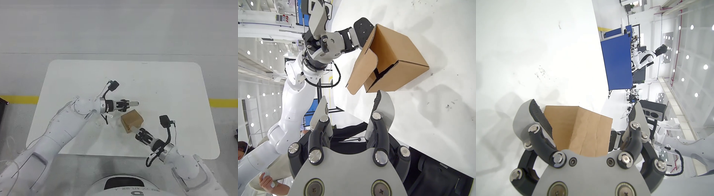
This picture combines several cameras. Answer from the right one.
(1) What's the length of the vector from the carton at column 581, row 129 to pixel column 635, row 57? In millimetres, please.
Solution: Around 2167 mm.
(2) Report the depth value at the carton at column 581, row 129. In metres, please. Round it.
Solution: Around 0.13 m.
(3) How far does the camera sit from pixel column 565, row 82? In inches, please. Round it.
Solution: Around 9 in.
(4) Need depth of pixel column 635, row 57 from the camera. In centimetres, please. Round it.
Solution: Around 184 cm.
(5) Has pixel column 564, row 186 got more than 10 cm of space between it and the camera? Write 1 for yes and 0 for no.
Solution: 0
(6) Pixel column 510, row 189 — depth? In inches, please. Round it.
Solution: Around 5 in.
